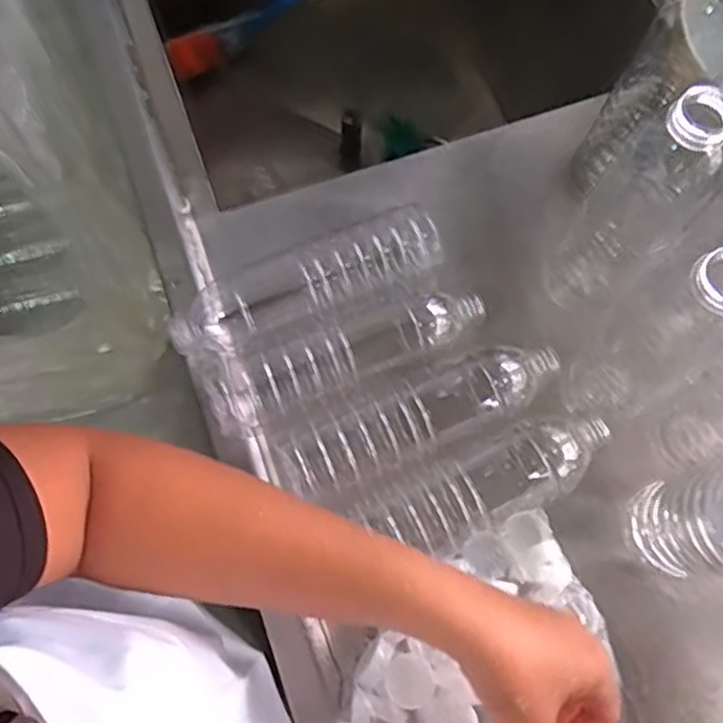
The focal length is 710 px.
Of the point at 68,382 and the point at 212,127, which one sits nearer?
the point at 68,382

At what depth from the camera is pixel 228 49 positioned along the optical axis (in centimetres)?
103.3

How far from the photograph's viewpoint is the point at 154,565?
0.354 metres

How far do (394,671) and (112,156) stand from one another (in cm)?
60.3

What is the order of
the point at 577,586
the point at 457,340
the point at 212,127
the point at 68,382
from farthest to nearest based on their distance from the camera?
1. the point at 212,127
2. the point at 68,382
3. the point at 457,340
4. the point at 577,586

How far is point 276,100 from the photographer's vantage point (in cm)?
104.9

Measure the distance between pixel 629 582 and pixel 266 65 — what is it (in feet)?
2.816

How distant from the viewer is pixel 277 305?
1.829 feet

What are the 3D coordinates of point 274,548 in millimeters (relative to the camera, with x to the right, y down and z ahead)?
(-44, 95, 359)

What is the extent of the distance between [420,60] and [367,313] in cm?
68.9

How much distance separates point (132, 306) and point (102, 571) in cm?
35.6

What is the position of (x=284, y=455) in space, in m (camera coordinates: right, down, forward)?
(-0.052, 0.063, 0.479)

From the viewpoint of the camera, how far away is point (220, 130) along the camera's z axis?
104.2 cm

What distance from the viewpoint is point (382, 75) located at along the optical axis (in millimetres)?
1078

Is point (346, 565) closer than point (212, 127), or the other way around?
point (346, 565)

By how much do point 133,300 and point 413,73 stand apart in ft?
2.122

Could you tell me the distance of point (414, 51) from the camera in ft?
3.489

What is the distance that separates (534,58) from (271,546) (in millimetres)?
817

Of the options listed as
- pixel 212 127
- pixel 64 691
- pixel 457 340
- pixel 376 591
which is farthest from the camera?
pixel 212 127

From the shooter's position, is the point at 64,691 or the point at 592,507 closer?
the point at 64,691

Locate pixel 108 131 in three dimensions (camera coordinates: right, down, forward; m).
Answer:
(-0.271, -0.247, 0.752)

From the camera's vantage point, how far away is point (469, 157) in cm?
59.3

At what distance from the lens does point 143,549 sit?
0.349 meters
